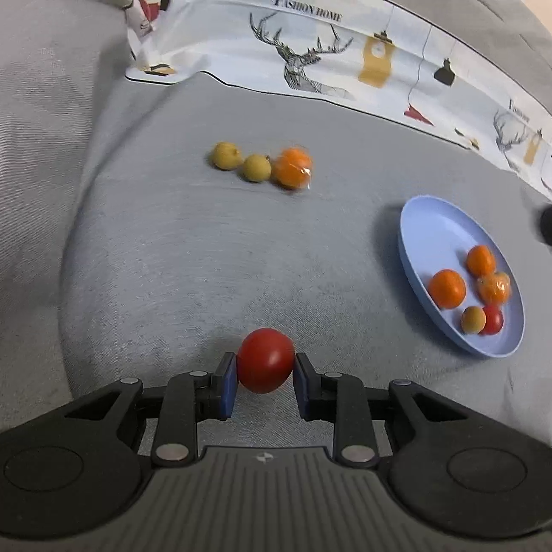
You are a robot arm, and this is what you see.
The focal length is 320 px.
Operator: Which side of the yellow-green fruit @ (227, 158) would I tap, left or right as seen in the image, to move it farther from the orange @ (446, 288)?
(a) left
(b) right
Robot: b
Operator: Would a block dropped immediately to the image-right of the yellow-green fruit @ (227, 158) crowd the space between the yellow-green fruit @ (227, 158) and the orange @ (446, 288)?
(a) no
(b) yes
Robot: b
Operator: Suppose a depth-based mist overlay is applied to the picture. Which of the orange @ (446, 288) or the tomato @ (267, 351) would be hidden more by the mist?
(a) the tomato
(b) the orange
Robot: b
